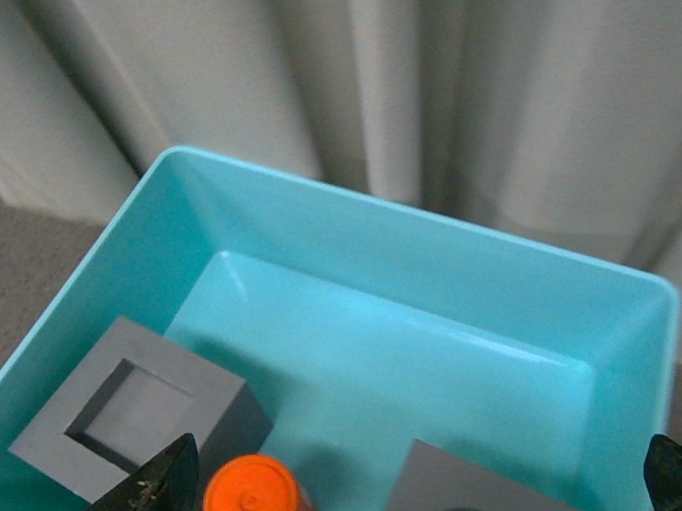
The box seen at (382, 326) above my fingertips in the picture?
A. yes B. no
A

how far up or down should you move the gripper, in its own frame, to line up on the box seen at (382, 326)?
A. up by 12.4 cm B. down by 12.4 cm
B

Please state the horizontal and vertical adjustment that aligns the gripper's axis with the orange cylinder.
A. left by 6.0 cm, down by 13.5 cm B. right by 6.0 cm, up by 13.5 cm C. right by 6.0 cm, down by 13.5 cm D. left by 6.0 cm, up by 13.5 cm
A

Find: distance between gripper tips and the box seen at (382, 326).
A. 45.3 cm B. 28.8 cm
B

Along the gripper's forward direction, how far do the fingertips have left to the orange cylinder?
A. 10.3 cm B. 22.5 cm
A

